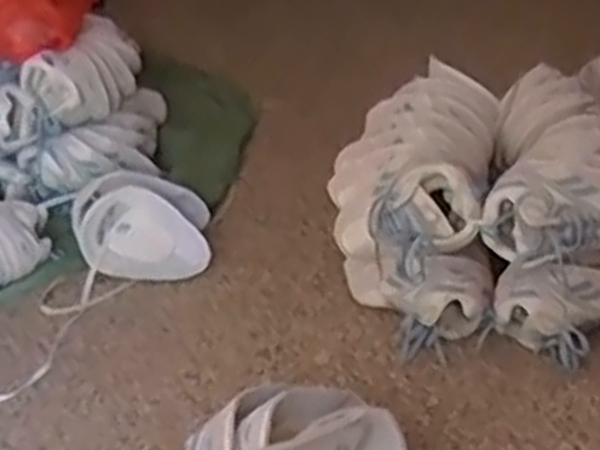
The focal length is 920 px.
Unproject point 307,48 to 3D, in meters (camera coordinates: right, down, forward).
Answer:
(0.021, -0.416, 2.221)

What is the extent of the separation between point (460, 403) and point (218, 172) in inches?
27.75

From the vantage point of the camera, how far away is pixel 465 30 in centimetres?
189.7

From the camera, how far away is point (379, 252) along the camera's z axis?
1.252m

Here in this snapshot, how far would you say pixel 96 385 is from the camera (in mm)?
1335

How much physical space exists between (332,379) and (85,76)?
0.674 metres

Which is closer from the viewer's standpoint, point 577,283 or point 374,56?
point 577,283

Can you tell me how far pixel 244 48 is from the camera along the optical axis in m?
2.405

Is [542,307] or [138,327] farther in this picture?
[138,327]

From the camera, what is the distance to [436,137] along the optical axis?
1.226 m

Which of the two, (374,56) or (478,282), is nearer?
(478,282)

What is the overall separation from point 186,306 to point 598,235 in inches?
25.21

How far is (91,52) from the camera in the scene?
1.628 metres

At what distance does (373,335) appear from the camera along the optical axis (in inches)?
52.48

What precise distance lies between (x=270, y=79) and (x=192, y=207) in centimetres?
70.6

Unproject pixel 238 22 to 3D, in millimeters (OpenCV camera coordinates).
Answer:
(-159, -540, 2533)

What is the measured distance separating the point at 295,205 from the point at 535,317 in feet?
1.834

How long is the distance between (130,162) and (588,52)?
0.961 metres

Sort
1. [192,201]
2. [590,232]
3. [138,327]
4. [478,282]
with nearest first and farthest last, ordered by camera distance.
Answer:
1. [590,232]
2. [478,282]
3. [138,327]
4. [192,201]

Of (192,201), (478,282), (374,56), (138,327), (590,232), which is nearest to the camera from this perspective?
(590,232)

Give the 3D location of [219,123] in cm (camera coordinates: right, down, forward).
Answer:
(-15.6, -19.9, 187.3)

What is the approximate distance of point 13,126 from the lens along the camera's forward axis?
1.598 m

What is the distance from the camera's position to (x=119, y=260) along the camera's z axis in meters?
1.537
